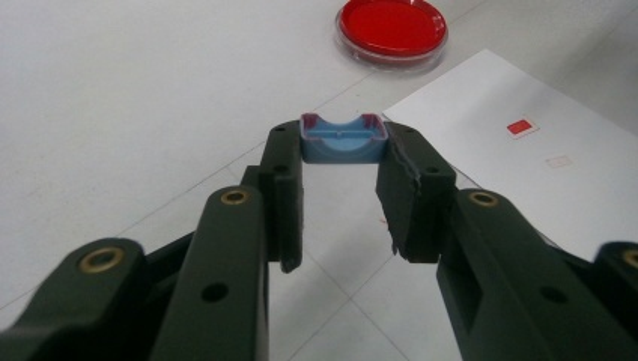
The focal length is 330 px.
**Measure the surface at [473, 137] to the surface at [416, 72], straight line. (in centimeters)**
Just about 6.2 cm.

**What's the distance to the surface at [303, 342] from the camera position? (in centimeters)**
The surface at [303, 342] sits about 12.5 cm away.

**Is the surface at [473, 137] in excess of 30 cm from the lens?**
no

